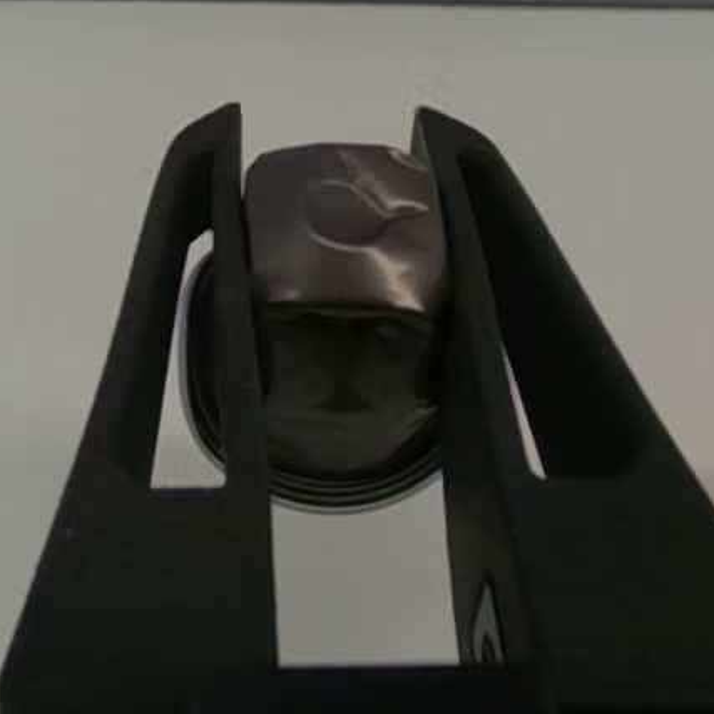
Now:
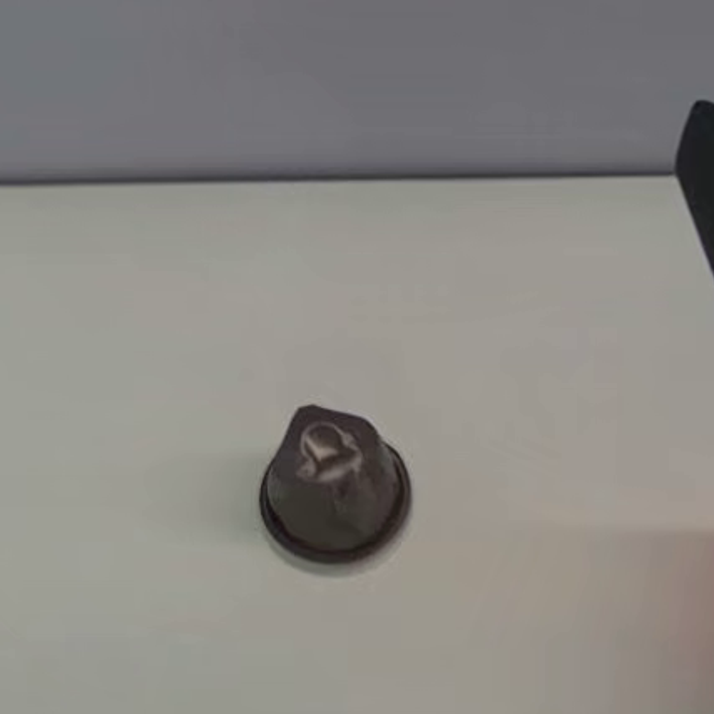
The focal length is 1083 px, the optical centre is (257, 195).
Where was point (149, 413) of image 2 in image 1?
[66, 297]
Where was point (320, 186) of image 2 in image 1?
[311, 7]
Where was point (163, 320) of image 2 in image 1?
[91, 172]
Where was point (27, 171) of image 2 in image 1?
out of view
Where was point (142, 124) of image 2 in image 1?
out of view
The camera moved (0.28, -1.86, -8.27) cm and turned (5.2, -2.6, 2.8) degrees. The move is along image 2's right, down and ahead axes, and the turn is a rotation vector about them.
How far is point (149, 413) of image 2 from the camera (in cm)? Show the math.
In image 1: (66, 297)
Lens distortion: small
Without the rotation = (66, 297) rotated by (-5.2, 2.6, -2.8) degrees = (122, 404)
Shift in x = 122 - 149 = -27 px
Pixels from centre = 122 - 257 = -135 px
Depth = (focal length * move right - pixels from centre * move ahead) / shift = (1083 * 0.28 - (-135) * (-8.27)) / (-27) = (303.24 - 1116.45) / (-27) = -813.21 / (-27) = 30.1 cm
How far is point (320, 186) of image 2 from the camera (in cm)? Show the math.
In image 1: (311, 7)
Lens distortion: small
Without the rotation = (311, 7) rotated by (-5.2, 2.6, -2.8) degrees = (353, 103)
Shift in y = 103 - 186 = -83 px
Pixels from centre = 103 - 195 = -92 px
Depth = (focal length * move down - pixels from centre * move ahead) / shift = (1083 * (-1.86) - (-92) * (-8.27)) / (-83) = (-2014.38 - 760.84) / (-83) = -2775.22 / (-83) = 33.4 cm
